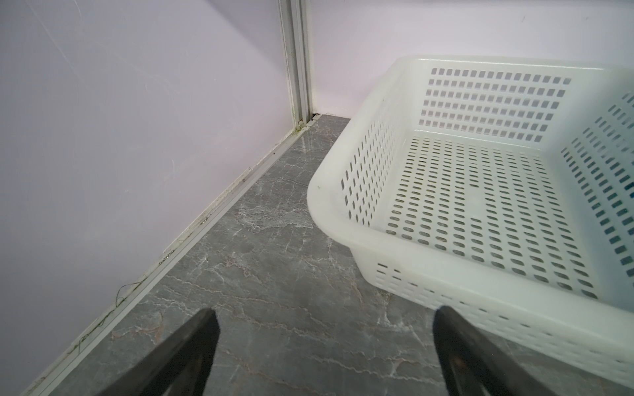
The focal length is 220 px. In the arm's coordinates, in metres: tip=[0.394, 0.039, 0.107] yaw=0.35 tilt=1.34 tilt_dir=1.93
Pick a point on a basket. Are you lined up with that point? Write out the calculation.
Basket: pixel (472, 186)
Spot straight below the gripper: (324, 385)
Offset right in the picture ≈ 0.185 m
Offset up in the picture ≈ 0.175 m
Picture right, in the arm's axes = (cos(yaw), sin(yaw)) = (cos(0.35), sin(0.35)) = (0.939, 0.343)
Picture up, in the arm's axes = (-sin(yaw), cos(yaw)) = (-0.343, 0.939)
Move = offset right * picture right + offset up * picture up = 0.185 * (0.939, 0.343) + 0.175 * (-0.343, 0.939) = (0.114, 0.228) m
Target = tip + move = (0.394, 0.039) + (0.114, 0.228) = (0.508, 0.267) m
Distance to move = sqrt(0.114^2 + 0.228^2) = 0.255 m
Lined up (within 0.02 m)? 0.255 >= 0.02, so no
